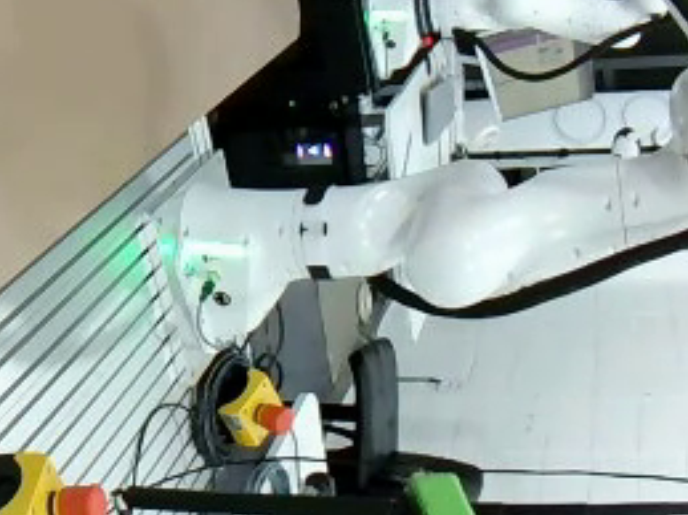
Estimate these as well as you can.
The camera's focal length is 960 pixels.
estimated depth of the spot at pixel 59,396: 0.91 m
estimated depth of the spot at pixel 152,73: 0.83 m
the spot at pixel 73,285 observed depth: 0.94 m
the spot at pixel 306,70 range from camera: 2.19 m
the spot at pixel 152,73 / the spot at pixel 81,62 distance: 0.13 m
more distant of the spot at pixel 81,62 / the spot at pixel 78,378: The spot at pixel 78,378
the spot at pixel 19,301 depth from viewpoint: 0.85 m
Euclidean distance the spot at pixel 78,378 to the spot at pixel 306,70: 1.38 m
